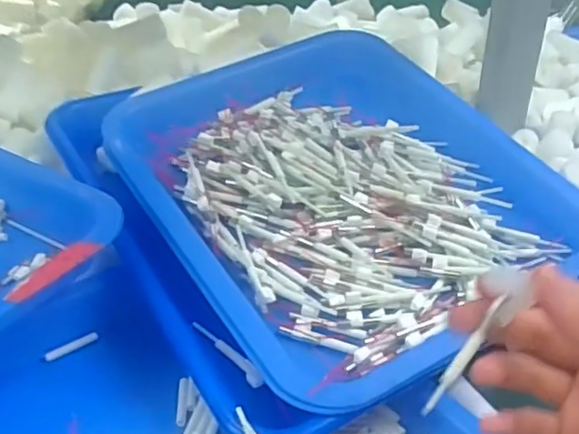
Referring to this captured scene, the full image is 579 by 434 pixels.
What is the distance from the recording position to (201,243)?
38.1 cm

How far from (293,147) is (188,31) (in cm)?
25.9

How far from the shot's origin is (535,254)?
36.8 centimetres

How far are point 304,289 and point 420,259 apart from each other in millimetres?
69

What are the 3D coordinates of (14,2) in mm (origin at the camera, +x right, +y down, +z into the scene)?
(-268, -209, 684)

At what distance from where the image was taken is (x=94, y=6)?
29.99 inches

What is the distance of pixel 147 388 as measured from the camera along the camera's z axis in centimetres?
39.4

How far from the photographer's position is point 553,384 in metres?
0.246

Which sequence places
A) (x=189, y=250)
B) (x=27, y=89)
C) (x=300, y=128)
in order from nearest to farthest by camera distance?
(x=189, y=250) < (x=300, y=128) < (x=27, y=89)

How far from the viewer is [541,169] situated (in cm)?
39.8

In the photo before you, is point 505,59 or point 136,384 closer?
point 136,384

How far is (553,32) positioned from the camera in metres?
0.639

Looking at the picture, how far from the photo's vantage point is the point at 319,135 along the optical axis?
41.6 cm

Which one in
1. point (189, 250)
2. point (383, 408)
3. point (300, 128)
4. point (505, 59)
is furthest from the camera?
point (505, 59)

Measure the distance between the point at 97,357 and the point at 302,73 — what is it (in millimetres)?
253

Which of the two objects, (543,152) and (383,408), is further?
(543,152)

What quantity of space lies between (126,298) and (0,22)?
43.2 centimetres

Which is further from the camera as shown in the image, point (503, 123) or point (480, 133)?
point (503, 123)

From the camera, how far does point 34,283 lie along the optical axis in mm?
319

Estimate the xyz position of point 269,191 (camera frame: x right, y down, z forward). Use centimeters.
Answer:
(-1.1, -1.5, 39.8)

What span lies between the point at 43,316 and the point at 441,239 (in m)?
0.228

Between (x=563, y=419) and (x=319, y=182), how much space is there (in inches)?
8.22

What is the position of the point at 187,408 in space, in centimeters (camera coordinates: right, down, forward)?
(-5.4, 10.2, 34.0)
